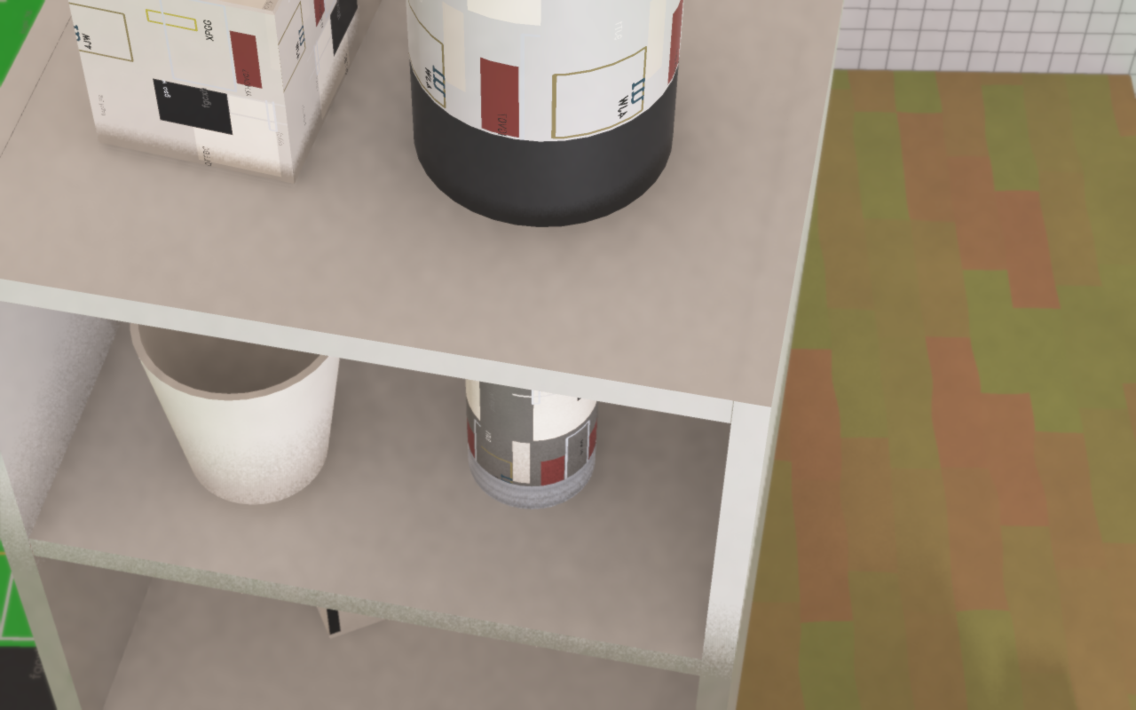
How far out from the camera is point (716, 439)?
0.851 m

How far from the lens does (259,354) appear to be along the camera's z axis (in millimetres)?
843

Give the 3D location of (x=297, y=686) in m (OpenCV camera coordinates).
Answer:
(-0.118, 0.145, 0.955)

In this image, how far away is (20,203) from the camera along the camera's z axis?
71.6 centimetres

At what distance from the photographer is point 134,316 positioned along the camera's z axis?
0.697 m

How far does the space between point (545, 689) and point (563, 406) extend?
0.214 metres

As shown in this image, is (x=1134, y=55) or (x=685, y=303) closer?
(x=685, y=303)

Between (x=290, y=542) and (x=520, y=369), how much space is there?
17.8 centimetres

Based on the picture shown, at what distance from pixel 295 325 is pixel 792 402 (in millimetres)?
810

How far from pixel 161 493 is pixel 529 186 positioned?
22.2 centimetres

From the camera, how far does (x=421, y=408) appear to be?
0.859 metres

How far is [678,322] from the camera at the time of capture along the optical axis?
2.261 ft

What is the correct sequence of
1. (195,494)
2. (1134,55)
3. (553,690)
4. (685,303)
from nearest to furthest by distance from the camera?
1. (685,303)
2. (195,494)
3. (553,690)
4. (1134,55)

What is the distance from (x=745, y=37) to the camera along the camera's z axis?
77.1cm

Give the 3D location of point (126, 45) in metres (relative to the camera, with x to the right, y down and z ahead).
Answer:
(-0.140, -0.098, 0.693)

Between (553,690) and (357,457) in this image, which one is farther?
(553,690)

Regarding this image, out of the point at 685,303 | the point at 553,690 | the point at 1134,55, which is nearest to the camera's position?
the point at 685,303

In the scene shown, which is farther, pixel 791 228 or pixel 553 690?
pixel 553 690

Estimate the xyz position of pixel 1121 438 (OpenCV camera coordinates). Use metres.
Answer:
(0.366, 0.055, 1.446)

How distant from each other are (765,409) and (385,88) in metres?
0.184

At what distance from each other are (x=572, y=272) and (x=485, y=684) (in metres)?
0.309

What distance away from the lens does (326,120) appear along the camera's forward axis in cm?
74.2

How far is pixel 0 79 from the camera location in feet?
9.114
